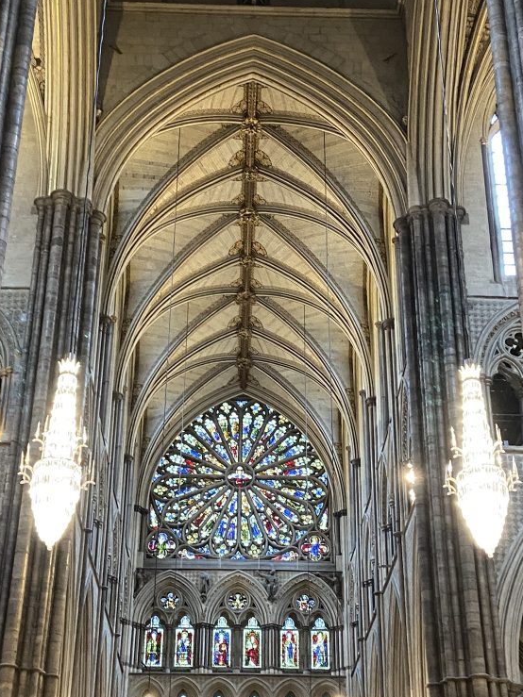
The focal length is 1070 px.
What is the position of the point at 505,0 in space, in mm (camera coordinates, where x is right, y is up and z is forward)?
(3059, 4363, 13703)

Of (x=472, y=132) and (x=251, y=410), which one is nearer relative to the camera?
(x=472, y=132)

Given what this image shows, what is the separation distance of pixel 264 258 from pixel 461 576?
553 inches

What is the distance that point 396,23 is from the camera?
74.6ft

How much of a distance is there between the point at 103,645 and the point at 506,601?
11905 mm

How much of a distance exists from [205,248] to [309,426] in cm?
860

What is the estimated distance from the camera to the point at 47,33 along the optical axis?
19598 millimetres

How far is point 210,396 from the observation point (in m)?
34.7

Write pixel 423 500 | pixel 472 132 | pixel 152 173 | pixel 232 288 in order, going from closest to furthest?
pixel 423 500 → pixel 472 132 → pixel 152 173 → pixel 232 288

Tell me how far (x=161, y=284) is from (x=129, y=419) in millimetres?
4523

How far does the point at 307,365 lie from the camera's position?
3240 centimetres

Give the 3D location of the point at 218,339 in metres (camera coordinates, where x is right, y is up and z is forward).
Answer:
(-1.30, 0.28, 32.19)

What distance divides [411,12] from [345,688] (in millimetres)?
18766

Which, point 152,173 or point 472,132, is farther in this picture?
point 152,173

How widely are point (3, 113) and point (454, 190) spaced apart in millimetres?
10120

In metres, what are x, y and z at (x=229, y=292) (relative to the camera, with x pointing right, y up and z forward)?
(-0.90, 1.57, 30.28)

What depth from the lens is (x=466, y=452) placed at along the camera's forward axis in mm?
11335

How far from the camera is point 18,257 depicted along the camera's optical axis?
63.0 feet

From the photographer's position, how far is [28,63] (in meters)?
13.1

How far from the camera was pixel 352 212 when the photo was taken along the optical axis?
24.8m

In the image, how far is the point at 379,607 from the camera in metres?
24.3

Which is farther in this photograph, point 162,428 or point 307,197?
point 162,428

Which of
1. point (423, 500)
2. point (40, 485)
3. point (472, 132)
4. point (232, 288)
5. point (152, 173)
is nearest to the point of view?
point (40, 485)
